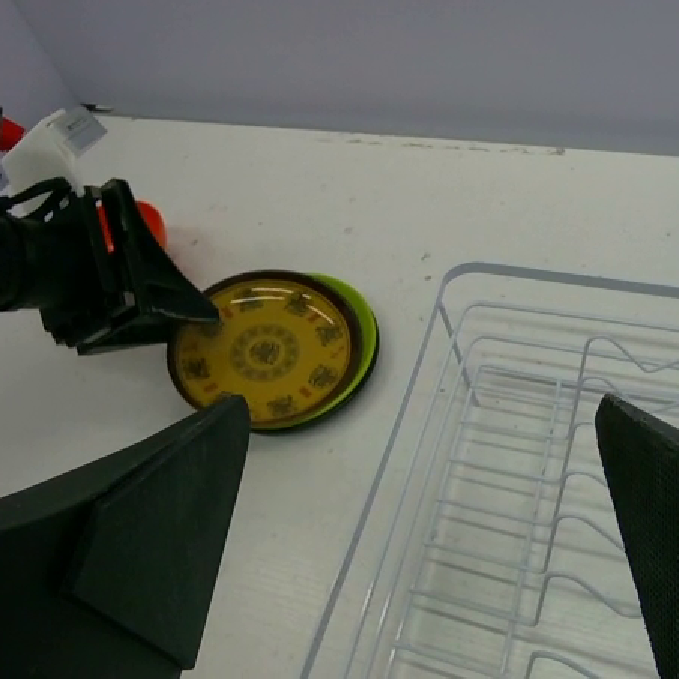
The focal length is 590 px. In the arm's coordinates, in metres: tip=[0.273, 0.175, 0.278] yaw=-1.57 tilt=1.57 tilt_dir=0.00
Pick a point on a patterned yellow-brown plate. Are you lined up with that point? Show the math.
Patterned yellow-brown plate: at (283, 349)
Spot straight below the gripper: (487, 638)
Gap right in the image ~ -0.153 m
Gap up in the image ~ 0.215 m
Image right, in the arm's axes = (cos(yaw), sin(yaw)) = (cos(-1.57), sin(-1.57)) = (0.001, -1.000)
Image up, in the arm's axes = (-sin(yaw), cos(yaw)) = (1.000, 0.001)
Move = gap right * image right + gap up * image up = -0.153 * (0.001, -1.000) + 0.215 * (1.000, 0.001) = (0.215, 0.153) m
Goal = tip + move = (0.273, 0.175) + (0.215, 0.153) = (0.488, 0.328) m
Distance to move = sqrt(0.215**2 + 0.153**2) = 0.264 m
Lined up (within 0.02 m)? 0.264 >= 0.02, so no
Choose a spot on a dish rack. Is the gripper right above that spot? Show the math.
Dish rack: at (487, 567)
Spot straight below the gripper: (487, 638)
Gap right in the image ~ 0.002 m
Gap up in the image ~ 0.041 m
Image right, in the arm's axes = (cos(yaw), sin(yaw)) = (cos(-1.57), sin(-1.57)) = (0.001, -1.000)
Image up, in the arm's axes = (-sin(yaw), cos(yaw)) = (1.000, 0.001)
Move = gap right * image right + gap up * image up = 0.002 * (0.001, -1.000) + 0.041 * (1.000, 0.001) = (0.041, -0.002) m
Goal = tip + move = (0.273, 0.175) + (0.041, -0.002) = (0.314, 0.173) m
Distance to move = sqrt(0.041**2 + (-0.002)**2) = 0.041 m
Lined up (within 0.02 m)? 0.041 >= 0.02, so no
